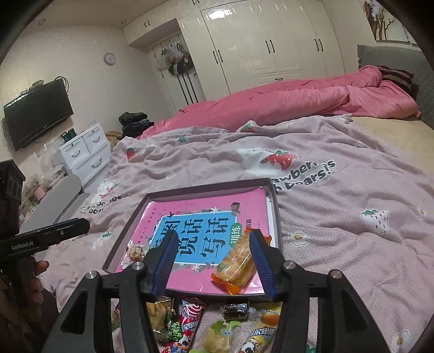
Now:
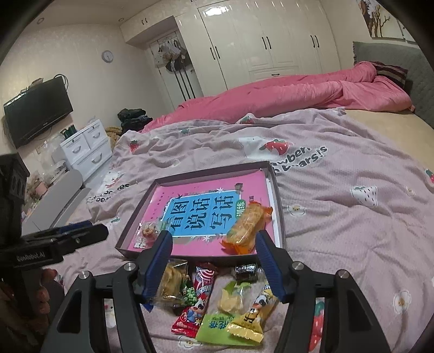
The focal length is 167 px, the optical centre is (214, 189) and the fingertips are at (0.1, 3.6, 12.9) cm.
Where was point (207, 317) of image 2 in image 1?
out of view
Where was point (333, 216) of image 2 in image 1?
[339, 246]
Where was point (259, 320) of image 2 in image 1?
out of view
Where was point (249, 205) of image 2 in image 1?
[245, 232]
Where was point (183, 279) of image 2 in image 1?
[168, 313]
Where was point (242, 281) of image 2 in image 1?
[232, 319]
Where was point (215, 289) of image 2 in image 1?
[201, 325]
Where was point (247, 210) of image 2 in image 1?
[242, 240]
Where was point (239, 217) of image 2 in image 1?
[233, 246]
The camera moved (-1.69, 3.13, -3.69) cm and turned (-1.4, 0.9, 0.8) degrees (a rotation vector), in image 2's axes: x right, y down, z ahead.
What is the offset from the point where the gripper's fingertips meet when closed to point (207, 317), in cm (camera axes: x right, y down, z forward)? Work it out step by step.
In image 1: out of view, so can't triangulate
Depth ≈ 16.8 cm
Right of the camera ≈ -0.9 cm
Down from the camera ≈ 16.4 cm
Offset = (right, down, depth) − fingertips = (-0.9, 16.4, 16.8) − (0.1, 3.6, 12.9) = (-1.0, 12.8, 3.9) cm
Between the fingers? no
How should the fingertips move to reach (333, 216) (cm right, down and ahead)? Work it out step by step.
In image 1: (339, 246)
Lens distortion: too large to triangulate
Depth ≈ 21.8 cm
Right of the camera ≈ 19.2 cm
Down from the camera ≈ 4.3 cm
Offset = (right, down, depth) − fingertips = (19.2, 4.3, 21.8) − (0.1, 3.6, 12.9) = (19.1, 0.7, 8.9) cm
Between the fingers? no
